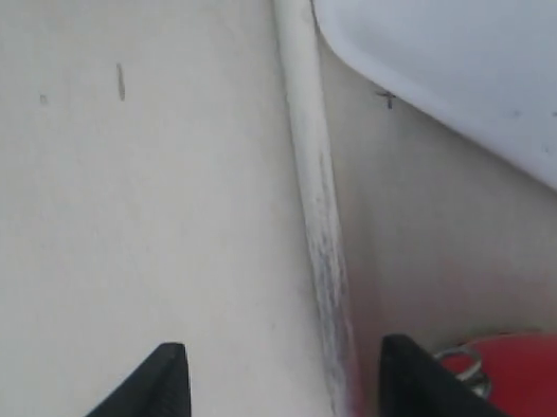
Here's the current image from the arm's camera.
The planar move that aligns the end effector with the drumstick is sixteen millimetres right and four millimetres up.
